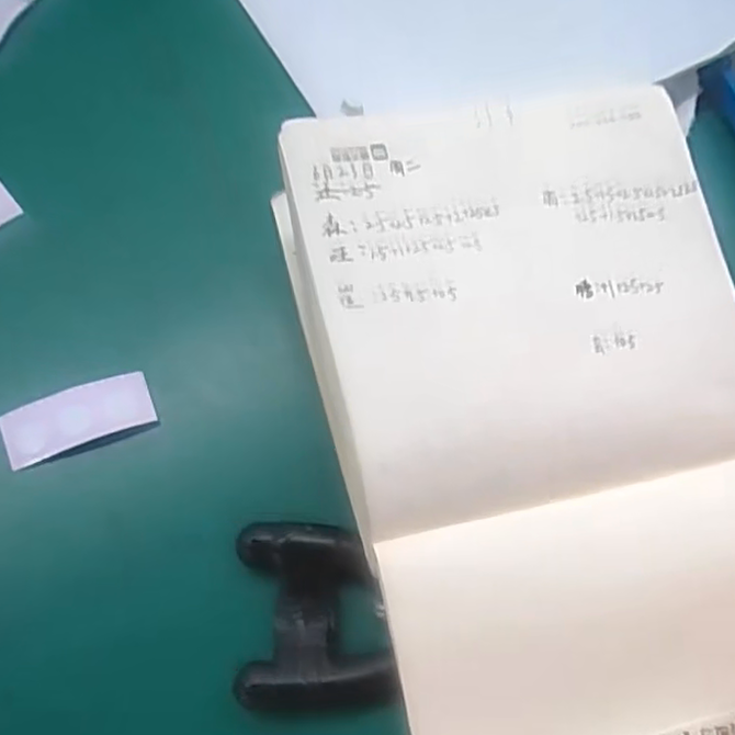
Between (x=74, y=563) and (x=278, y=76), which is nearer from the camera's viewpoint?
(x=74, y=563)

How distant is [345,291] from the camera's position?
7.64 inches

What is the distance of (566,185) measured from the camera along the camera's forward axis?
0.727 feet

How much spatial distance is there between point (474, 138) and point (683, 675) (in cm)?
16.2

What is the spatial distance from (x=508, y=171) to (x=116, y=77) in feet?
0.469

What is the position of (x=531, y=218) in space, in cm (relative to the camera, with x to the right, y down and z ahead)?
(4.7, -4.2, 21.6)

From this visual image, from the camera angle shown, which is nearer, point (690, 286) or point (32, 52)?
point (690, 286)

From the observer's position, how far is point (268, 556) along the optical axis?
199 mm

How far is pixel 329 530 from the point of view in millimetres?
205

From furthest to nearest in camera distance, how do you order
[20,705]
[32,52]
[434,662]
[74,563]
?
[32,52] > [74,563] > [20,705] > [434,662]

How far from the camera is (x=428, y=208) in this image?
0.685ft

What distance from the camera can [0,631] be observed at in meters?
0.219

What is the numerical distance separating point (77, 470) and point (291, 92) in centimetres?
15.2

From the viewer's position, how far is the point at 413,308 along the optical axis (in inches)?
7.76

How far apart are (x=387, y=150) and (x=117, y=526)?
0.149 metres

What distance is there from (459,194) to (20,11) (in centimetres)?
17.9

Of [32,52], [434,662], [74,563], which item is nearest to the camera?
[434,662]

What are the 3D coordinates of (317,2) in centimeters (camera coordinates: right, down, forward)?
(-1.9, -13.2, 28.1)

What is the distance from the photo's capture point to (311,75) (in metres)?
0.270

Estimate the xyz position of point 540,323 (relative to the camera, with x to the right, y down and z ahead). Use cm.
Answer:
(4.7, -1.2, 20.5)

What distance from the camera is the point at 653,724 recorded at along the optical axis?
0.191 metres

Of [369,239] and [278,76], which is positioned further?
[278,76]

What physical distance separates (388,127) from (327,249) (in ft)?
0.143
